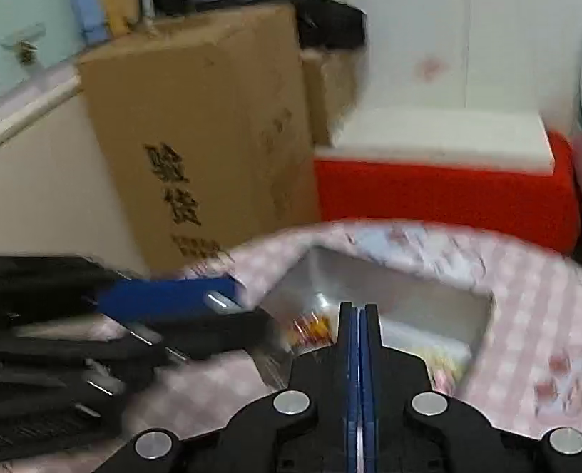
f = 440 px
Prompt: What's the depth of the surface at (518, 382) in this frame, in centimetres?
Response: 27.1 centimetres

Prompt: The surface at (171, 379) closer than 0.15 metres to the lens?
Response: nope

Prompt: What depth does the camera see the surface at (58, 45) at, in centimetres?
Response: 94.4 centimetres

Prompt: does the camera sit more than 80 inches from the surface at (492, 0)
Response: nope

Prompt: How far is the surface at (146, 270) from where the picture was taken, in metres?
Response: 1.292 metres

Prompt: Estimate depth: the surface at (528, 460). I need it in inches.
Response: 2.5 inches

